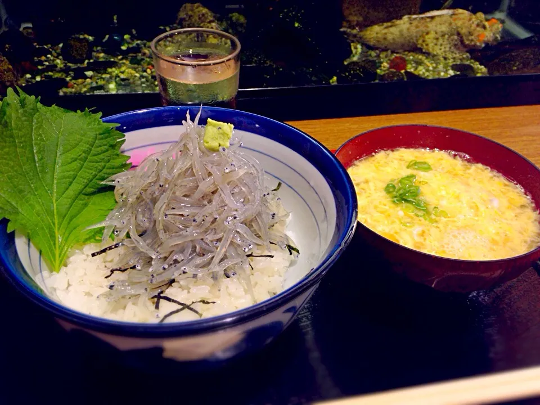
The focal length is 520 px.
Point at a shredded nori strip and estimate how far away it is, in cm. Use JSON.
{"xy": [183, 306], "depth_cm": 23.1}
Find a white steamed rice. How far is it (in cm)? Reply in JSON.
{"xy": [187, 291], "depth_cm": 23.8}
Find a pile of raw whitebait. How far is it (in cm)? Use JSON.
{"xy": [192, 216], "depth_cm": 25.3}
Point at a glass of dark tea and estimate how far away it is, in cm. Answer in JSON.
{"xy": [197, 66], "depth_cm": 32.4}
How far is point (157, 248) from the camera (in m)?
0.252
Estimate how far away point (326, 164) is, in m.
0.255
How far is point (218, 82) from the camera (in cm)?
34.0
